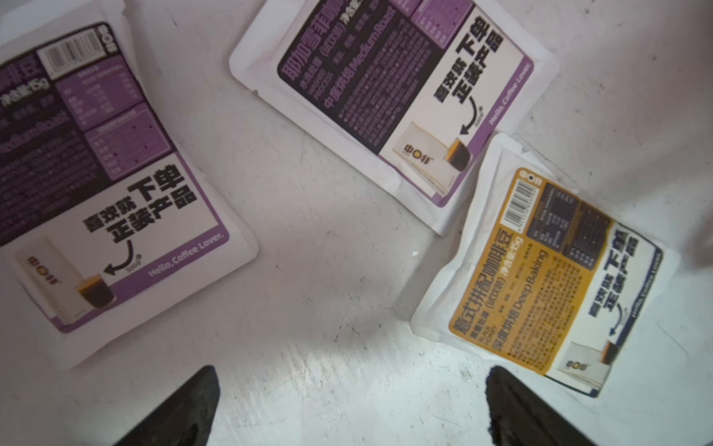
Comparing how far pixel (x=125, y=260) and pixel (x=178, y=439) are from the camera, the farther is pixel (x=125, y=260).
Measured point to point, pixel (x=659, y=23) and pixel (x=125, y=260) are 28.0 centimeters apart.
The distance from the camera to pixel (x=334, y=298) is 13.4 centimeters.
Pixel (x=549, y=236) sits 13.3 centimeters from the camera.
